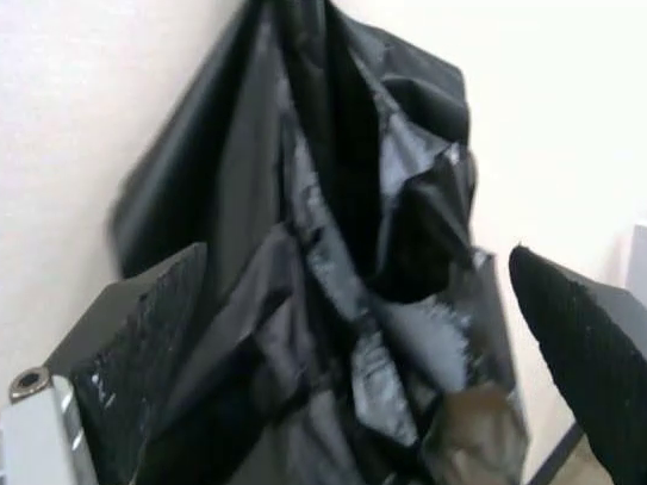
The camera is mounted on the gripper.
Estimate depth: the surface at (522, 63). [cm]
Roughly 51.7 centimetres.
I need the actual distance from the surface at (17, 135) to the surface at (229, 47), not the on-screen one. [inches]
I get 5.0 inches.
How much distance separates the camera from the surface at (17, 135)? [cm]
21.8 centimetres, roughly.
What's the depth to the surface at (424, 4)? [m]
That's 0.391 metres.
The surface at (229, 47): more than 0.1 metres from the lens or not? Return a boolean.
true
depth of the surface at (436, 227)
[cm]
Around 27.8 centimetres.
